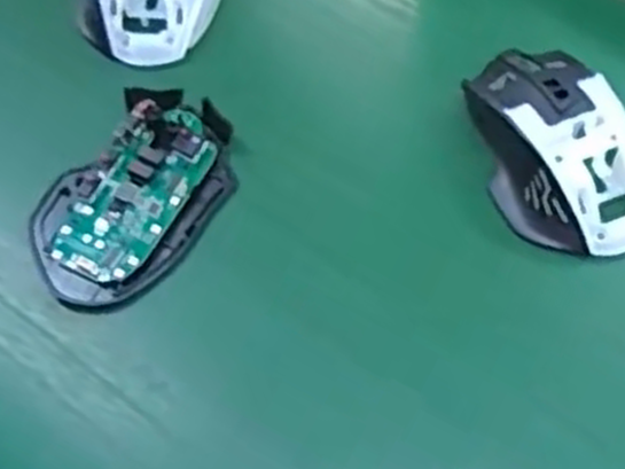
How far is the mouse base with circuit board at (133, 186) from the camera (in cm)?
43.4
